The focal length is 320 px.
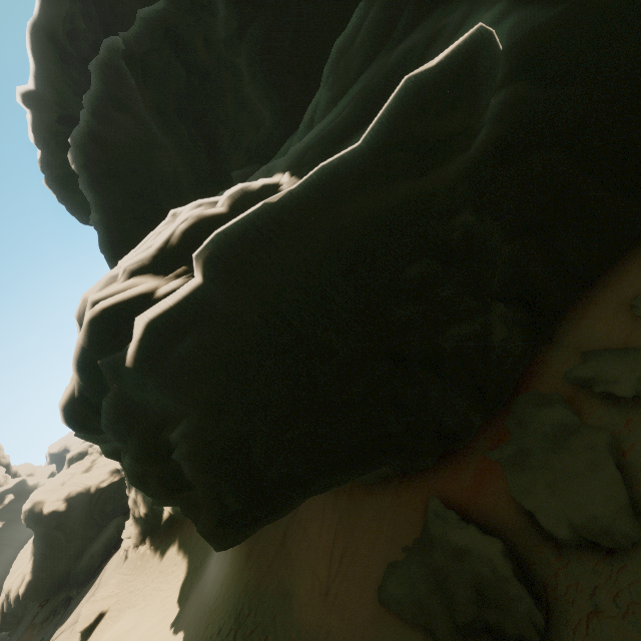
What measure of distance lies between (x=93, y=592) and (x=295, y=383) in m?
44.0

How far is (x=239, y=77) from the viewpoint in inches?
818

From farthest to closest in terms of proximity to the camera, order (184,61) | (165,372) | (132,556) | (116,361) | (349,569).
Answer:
(132,556) → (184,61) → (349,569) → (116,361) → (165,372)

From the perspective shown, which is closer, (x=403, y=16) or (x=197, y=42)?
(x=403, y=16)

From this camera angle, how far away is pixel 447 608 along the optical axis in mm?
6730

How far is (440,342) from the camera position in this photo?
6.80 meters

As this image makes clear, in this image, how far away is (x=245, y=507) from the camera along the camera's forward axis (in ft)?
22.3

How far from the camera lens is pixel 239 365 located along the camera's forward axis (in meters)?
5.79

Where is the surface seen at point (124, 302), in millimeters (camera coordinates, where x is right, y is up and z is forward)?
(-4167, 373, 6820)

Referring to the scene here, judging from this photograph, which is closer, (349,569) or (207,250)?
(207,250)

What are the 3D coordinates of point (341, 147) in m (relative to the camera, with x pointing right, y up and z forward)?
(0.52, 4.35, 8.06)

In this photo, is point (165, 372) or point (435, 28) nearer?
point (165, 372)

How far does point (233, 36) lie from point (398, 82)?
17312 millimetres

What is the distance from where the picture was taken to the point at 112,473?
4262 centimetres

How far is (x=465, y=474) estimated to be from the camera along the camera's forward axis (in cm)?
782

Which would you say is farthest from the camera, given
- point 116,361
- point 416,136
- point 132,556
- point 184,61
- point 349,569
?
point 132,556

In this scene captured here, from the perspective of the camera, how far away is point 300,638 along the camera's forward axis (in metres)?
9.81

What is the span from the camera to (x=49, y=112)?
38.4m

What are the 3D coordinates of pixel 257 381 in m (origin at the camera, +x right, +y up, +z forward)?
(-1.13, -1.09, 5.77)

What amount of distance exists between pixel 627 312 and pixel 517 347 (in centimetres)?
259

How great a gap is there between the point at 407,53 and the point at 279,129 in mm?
12077

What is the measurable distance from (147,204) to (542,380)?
24256mm

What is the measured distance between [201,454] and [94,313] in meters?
3.80
